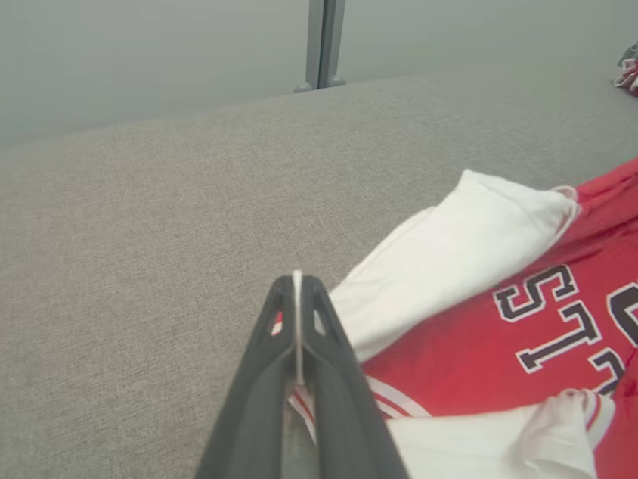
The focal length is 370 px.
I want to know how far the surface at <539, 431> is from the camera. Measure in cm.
16.3 cm
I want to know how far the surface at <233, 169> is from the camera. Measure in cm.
29.8 cm
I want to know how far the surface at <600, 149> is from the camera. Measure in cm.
35.6 cm
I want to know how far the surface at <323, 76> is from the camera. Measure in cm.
73.1 cm
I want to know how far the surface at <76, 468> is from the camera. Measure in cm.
15.1 cm
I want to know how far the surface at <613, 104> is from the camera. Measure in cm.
43.5 cm
